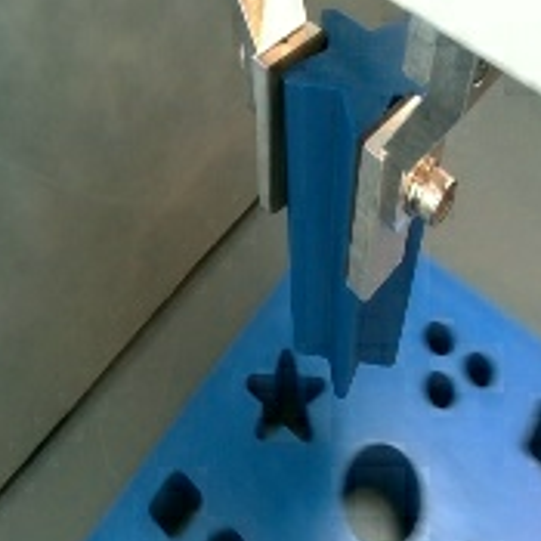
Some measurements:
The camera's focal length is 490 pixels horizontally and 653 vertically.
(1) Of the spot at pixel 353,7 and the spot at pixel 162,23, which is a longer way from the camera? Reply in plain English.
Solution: The spot at pixel 353,7.
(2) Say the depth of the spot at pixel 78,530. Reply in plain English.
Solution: Depth: 28.8cm.
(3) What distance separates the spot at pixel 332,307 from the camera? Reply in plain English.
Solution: Its depth is about 17.1cm.
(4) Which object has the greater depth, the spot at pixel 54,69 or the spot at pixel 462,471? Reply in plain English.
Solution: The spot at pixel 54,69 is the more distant one.
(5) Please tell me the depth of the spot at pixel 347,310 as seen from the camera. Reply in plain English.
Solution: That's 16.2cm.
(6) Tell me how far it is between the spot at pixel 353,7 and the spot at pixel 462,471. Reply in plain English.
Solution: Somewhere around 33.7cm.
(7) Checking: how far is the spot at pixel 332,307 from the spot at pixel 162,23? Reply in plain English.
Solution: It's about 25.6cm.
